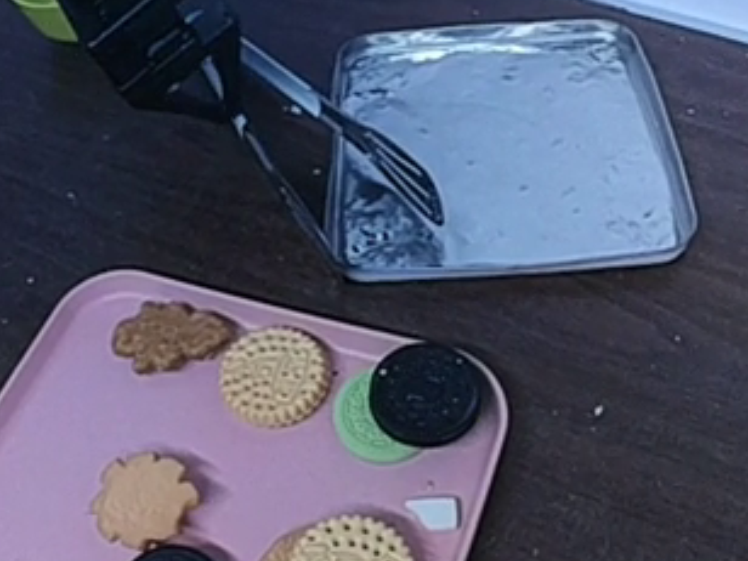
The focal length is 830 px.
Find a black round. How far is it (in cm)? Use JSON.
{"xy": [428, 387], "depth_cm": 32.0}
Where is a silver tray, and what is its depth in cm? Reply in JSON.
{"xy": [537, 122], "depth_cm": 44.9}
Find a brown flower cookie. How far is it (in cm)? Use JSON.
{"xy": [176, 333], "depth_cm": 36.9}
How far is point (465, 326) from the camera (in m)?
0.365
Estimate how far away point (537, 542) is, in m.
0.287
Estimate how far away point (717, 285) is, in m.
0.354
